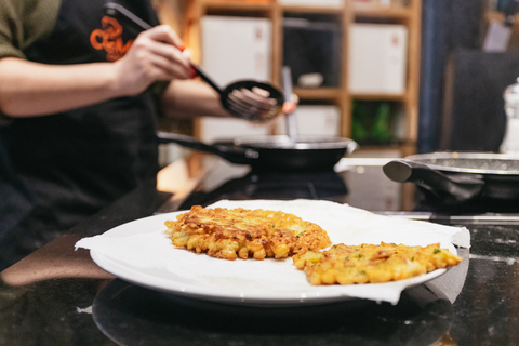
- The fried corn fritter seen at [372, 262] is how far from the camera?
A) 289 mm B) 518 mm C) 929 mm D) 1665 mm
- B
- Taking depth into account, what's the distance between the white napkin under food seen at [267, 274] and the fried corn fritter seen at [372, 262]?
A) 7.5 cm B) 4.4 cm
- A
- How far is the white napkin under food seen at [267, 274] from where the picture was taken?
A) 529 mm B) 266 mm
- A
